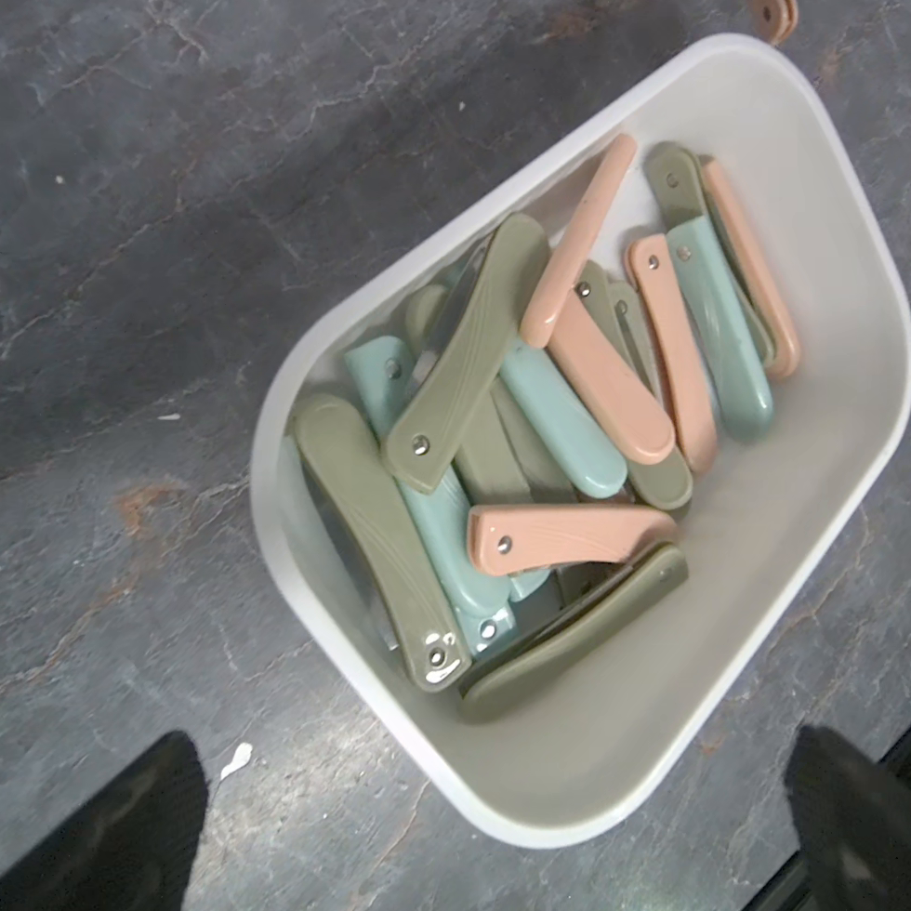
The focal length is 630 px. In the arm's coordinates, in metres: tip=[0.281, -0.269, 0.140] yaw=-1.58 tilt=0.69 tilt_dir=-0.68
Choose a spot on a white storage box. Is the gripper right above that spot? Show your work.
White storage box: at (834, 323)
Going straight down, the gripper lands at: (368, 635)
Error right in the image ≈ 0.214 m
Error up in the image ≈ 0.092 m
Image right, in the arm's axes = (cos(yaw), sin(yaw)) = (cos(-1.58), sin(-1.58)) = (-0.009, -1.000)
Image up, in the arm's axes = (-sin(yaw), cos(yaw)) = (1.000, -0.009)
Move = error right * image right + error up * image up = 0.214 * (-0.009, -1.000) + 0.092 * (1.000, -0.009) = (0.090, -0.215) m
Target = tip + move = (0.281, -0.269) + (0.090, -0.215) = (0.371, -0.484) m
Distance to move = sqrt(0.090^2 + (-0.215)^2) = 0.233 m
Lined up (within 0.02 m)? 0.233 >= 0.02, so no
